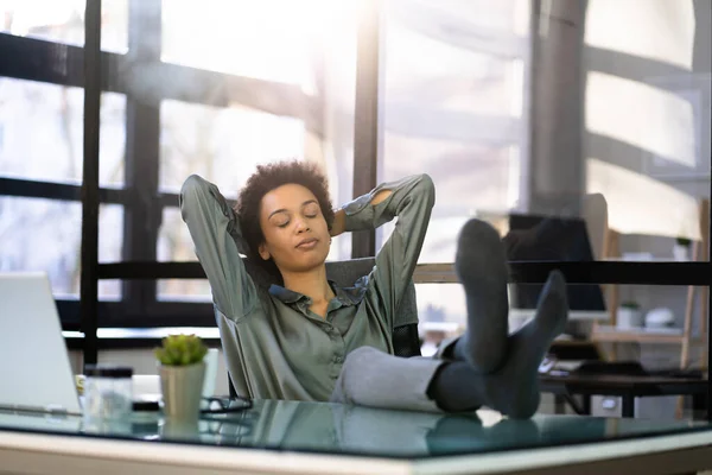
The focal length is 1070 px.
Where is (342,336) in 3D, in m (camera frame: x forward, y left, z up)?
(2.61, 0.03, -0.24)

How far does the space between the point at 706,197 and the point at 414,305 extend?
1840 millimetres

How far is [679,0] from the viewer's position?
3.74 meters

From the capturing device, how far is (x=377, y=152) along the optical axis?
3.85 meters

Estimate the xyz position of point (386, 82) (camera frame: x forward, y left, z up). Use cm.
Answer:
(392, -11, 57)

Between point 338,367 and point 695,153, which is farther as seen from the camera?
point 695,153

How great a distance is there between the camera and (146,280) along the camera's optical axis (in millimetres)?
4285

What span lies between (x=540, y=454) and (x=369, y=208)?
1.54 metres

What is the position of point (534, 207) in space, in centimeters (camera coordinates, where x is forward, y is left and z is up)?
(420, -70, 12)

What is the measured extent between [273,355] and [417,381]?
78 centimetres

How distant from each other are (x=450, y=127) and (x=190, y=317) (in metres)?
1.28

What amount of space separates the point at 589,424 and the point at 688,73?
236cm

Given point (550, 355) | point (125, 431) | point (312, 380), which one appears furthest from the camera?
point (550, 355)

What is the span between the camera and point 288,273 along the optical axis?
2.71m

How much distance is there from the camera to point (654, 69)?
3977 millimetres

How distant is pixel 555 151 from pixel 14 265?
7.32 feet

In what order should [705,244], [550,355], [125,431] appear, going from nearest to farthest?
[125,431] < [705,244] < [550,355]

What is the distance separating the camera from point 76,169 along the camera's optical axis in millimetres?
4258

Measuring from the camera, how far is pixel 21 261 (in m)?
4.22

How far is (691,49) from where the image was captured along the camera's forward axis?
375cm

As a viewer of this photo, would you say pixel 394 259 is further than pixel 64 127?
No

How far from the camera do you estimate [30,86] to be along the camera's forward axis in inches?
166

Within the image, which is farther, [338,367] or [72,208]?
[72,208]
